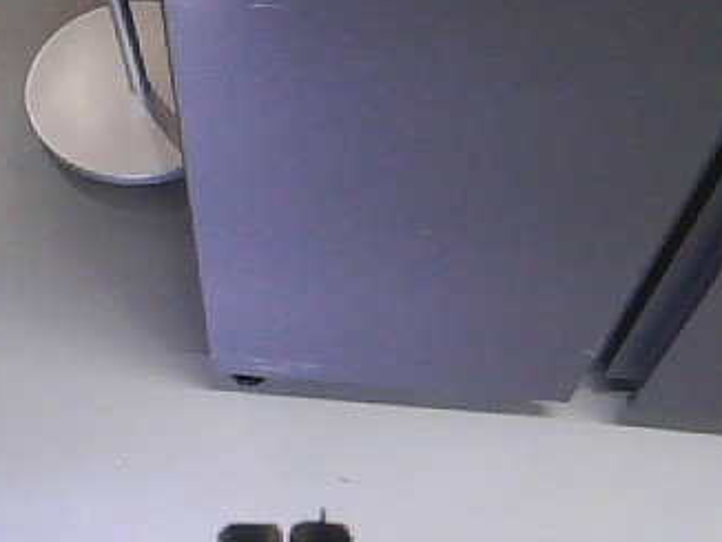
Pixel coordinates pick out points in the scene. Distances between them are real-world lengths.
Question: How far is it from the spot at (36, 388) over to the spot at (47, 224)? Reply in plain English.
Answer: 21.0 centimetres

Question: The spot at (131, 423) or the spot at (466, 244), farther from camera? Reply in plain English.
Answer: My answer is the spot at (131, 423).

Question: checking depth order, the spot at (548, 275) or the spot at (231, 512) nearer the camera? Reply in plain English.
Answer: The spot at (548, 275) is in front.

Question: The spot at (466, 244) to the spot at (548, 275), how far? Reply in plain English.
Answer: approx 8.1 centimetres

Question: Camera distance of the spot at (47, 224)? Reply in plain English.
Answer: Roughly 125.7 centimetres from the viewpoint.

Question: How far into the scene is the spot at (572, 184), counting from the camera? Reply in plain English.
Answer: Maybe 81.6 centimetres.

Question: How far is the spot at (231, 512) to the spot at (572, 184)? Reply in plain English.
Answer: Just about 50.0 centimetres.

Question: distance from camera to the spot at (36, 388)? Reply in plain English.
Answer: Its depth is about 115.2 centimetres.

